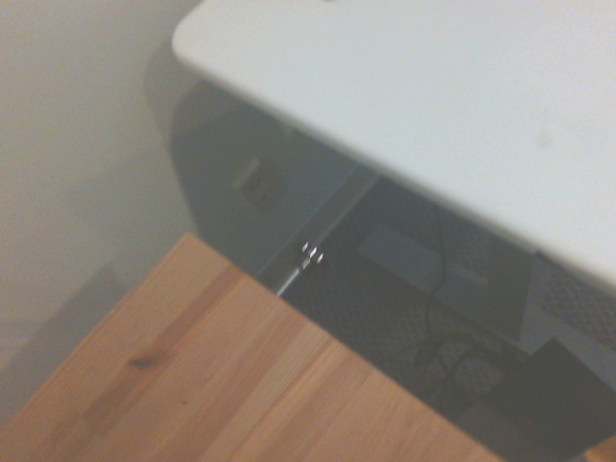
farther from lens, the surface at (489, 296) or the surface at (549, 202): The surface at (489, 296)
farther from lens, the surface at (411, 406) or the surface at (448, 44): The surface at (448, 44)
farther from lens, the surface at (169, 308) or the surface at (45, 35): The surface at (45, 35)
